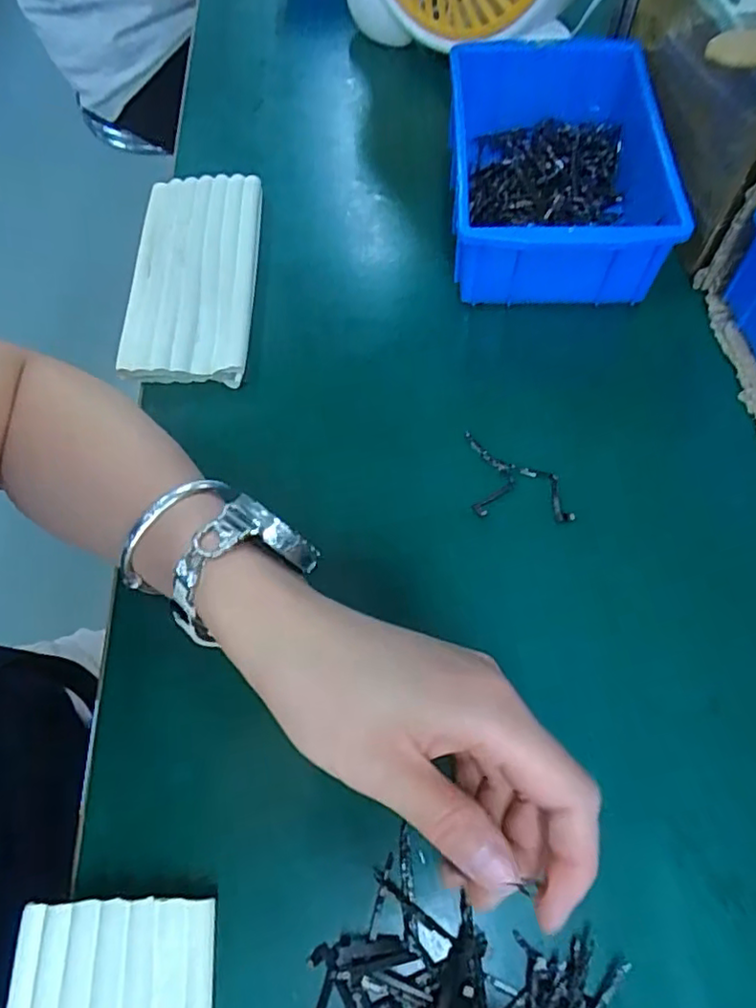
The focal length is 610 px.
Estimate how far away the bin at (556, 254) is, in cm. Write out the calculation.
Edges: (575, 39), (575, 303)
Real span: about 18.4 cm
Span in the image = 303 - 39 = 264 px
Distance from the camera = focal length * real span / span in the image = 610 * 18.4 / 264 = 42.5 cm
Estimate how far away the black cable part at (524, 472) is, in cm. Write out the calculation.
Edges: (475, 513), (574, 513)
Real span: about 5.7 cm
Span in the image = 574 - 475 = 99 px
Distance from the camera = focal length * real span / span in the image = 610 * 5.7 / 99 = 35.1 cm
